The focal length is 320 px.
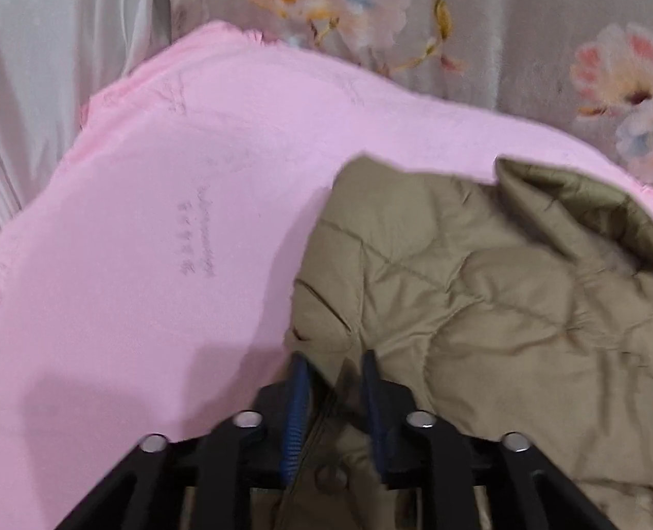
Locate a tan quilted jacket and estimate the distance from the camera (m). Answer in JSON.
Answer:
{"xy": [515, 313], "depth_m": 0.143}

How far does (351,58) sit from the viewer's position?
0.457 meters

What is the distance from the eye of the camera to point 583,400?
107 millimetres

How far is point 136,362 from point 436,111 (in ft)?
1.512

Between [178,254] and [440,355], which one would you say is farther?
[178,254]

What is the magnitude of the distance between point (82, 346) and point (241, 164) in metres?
0.207

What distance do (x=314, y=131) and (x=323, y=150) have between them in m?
0.032

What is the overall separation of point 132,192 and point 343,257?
0.230m

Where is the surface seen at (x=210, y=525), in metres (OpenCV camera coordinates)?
(-0.022, 0.048, 0.041)

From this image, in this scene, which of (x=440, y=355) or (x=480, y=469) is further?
(x=440, y=355)

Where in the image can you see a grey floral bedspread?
(541,20)

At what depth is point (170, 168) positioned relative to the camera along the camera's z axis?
0.904ft

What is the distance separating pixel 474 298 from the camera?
0.156 m

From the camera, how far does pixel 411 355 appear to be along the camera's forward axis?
13.8 cm

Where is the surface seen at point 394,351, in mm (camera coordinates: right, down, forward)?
(31, 39, 139)

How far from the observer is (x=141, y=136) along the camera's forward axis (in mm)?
296

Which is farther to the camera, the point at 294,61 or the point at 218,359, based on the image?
the point at 294,61

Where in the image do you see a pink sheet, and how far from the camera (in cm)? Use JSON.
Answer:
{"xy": [155, 252], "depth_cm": 22.0}

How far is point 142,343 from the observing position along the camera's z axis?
17.0cm

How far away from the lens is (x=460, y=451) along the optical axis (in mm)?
60
